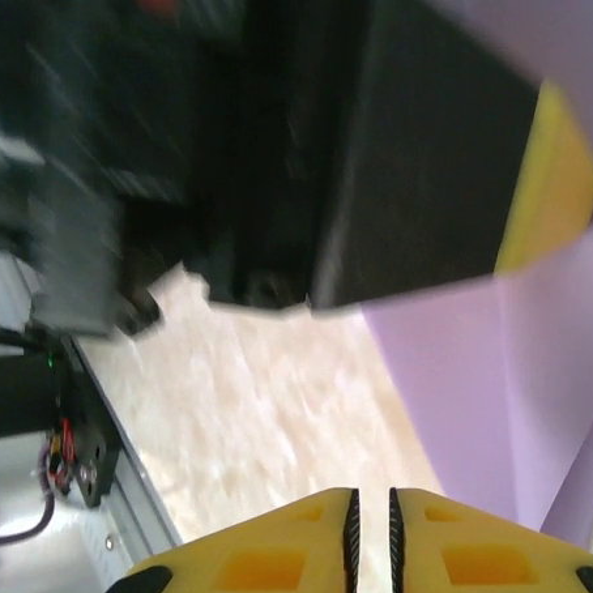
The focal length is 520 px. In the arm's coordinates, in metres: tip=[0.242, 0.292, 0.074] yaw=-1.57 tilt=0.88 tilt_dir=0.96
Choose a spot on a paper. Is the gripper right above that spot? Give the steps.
Paper: pixel (507, 365)
Spot straight below the gripper: (536, 451)
Gap right in the image ≈ -0.008 m
Gap up in the image ≈ 0.022 m
Image right, in the arm's axes = (cos(yaw), sin(yaw)) = (cos(-1.57), sin(-1.57)) = (0.001, -1.000)
Image up, in the arm's axes = (-sin(yaw), cos(yaw)) = (1.000, 0.001)
Move = gap right · image right + gap up · image up = -0.008 · (0.001, -1.000) + 0.022 · (1.000, 0.001) = (0.022, 0.008) m
Target = tip + move = (0.242, 0.292) + (0.022, 0.008) = (0.264, 0.300) m
Distance to move = √(0.022² + 0.008²) = 0.023 m
Lined up (within 0.02 m)? 0.023 ≥ 0.02, so no
